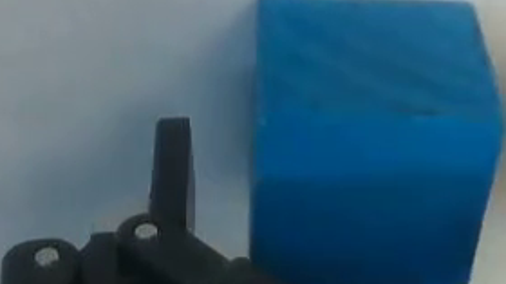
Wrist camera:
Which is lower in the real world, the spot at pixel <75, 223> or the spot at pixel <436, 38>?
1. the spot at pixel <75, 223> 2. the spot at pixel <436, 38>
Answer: 1
